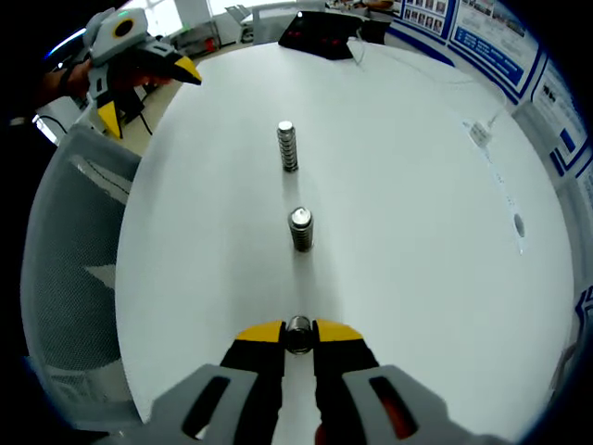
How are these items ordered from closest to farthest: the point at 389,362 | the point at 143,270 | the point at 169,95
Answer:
the point at 389,362, the point at 143,270, the point at 169,95

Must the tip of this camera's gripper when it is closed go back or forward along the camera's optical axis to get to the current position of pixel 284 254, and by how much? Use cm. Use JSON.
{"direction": "forward", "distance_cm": 3.7}

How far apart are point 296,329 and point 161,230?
177mm

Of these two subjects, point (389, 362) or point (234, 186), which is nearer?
point (389, 362)

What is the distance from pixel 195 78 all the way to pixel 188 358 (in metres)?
0.28

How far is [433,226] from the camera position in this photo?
165mm

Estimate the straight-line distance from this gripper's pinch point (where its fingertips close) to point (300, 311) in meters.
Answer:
0.02

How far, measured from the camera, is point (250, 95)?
25.9 centimetres

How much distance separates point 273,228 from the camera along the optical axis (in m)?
0.17

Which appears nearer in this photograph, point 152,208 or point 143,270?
point 143,270

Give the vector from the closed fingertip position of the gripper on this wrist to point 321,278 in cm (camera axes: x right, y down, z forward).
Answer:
(1.4, -2.2, 2.9)

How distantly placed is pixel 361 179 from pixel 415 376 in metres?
0.20

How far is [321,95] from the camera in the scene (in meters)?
0.25

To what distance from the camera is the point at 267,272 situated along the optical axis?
15.8 cm

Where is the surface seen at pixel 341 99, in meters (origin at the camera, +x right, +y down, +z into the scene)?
(0.063, -0.196, 0.242)

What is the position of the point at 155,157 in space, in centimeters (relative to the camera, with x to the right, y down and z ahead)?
(-22.2, -11.1, 22.3)

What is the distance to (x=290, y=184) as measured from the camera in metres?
0.19

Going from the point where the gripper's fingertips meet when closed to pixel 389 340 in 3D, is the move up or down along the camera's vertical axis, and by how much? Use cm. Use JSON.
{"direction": "down", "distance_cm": 3.1}

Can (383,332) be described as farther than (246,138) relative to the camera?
No

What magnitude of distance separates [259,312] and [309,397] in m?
0.09

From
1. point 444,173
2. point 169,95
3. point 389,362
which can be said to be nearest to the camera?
point 389,362

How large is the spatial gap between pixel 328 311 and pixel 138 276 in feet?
0.67

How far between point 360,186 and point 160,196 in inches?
9.16

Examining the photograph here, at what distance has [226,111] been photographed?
245 millimetres

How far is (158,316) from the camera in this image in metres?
0.14

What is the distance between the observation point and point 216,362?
5.09 inches

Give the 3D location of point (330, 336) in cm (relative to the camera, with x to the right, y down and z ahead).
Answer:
(1.4, 5.0, 8.2)
